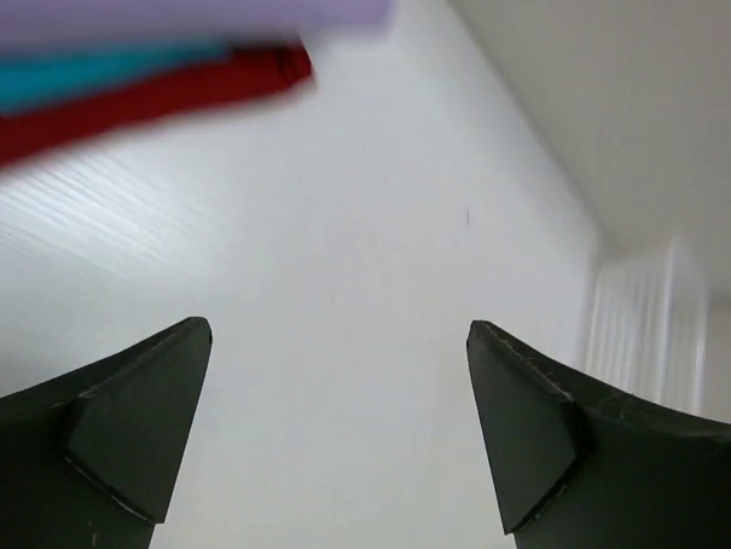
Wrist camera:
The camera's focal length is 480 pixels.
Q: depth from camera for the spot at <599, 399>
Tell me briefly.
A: It's about 8.4 centimetres away.
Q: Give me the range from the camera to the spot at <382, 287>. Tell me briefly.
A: 37.4 centimetres, roughly.
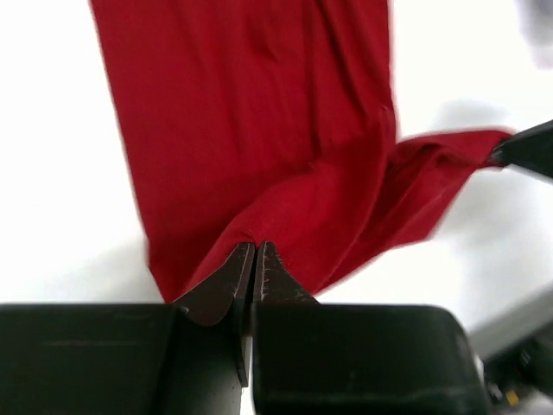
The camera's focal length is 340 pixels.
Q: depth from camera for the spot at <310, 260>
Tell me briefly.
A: It's about 26.2 centimetres away.
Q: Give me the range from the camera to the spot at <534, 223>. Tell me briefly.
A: 43.9 centimetres, roughly.
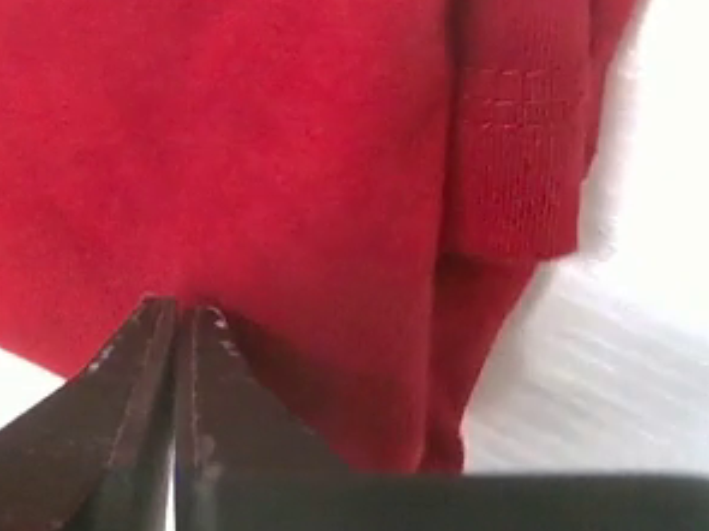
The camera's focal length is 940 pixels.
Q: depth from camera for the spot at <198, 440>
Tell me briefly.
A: It's about 9.0 centimetres away.
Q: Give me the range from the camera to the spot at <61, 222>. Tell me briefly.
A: 16.7 centimetres, roughly.
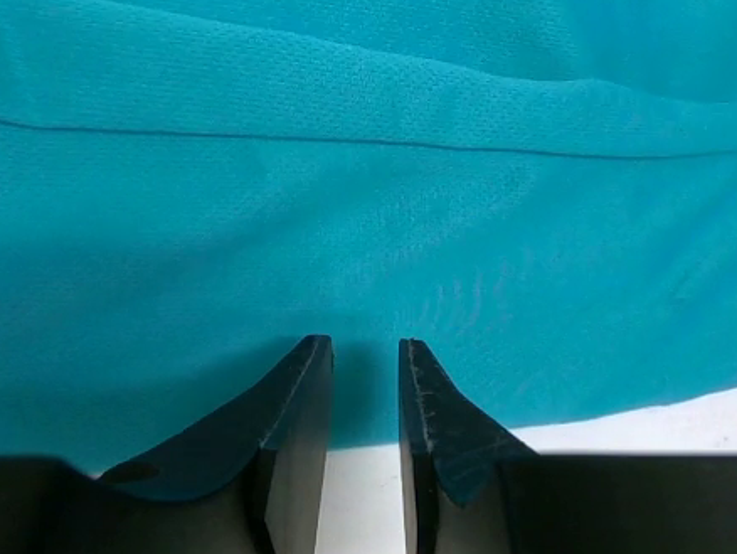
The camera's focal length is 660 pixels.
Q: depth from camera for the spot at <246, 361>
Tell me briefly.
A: It's about 15.7 centimetres away.
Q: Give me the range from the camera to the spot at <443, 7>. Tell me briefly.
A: 15.5 centimetres, roughly.
